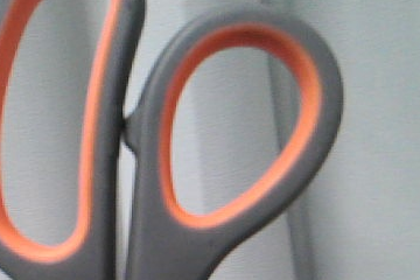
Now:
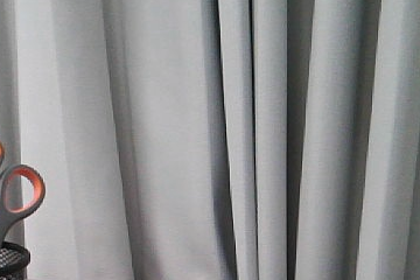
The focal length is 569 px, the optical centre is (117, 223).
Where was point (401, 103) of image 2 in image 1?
out of view
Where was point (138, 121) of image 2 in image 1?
[323, 215]
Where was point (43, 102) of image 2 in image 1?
hidden
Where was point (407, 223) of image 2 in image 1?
out of view
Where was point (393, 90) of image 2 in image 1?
out of view
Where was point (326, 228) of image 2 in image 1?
out of view
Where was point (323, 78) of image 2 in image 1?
out of view
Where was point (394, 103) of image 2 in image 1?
out of view
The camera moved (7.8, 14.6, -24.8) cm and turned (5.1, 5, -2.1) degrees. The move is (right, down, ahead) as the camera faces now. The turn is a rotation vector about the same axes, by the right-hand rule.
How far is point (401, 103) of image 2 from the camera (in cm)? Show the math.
Same point in image 1: out of view, so can't triangulate
Estimated depth ≈ 54.1 cm
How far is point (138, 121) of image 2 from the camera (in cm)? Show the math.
Same point in image 1: (323, 215)
Lens distortion: small
With the camera's turn undone = (323, 215) rotated by (-5.1, -5, 2.1) degrees = (268, 272)
Parallax in y = 272 - 121 = 151 px
Pixels from centre = 272 - 223 = 49 px
Depth = (focal length * move down - pixels from centre * move ahead) / parallax = (569 * 14.6 - 49 * (-24.8)) / 151 = (8307.4 - (-1215.2)) / 151 = 9522.6 / 151 = 63.1 cm
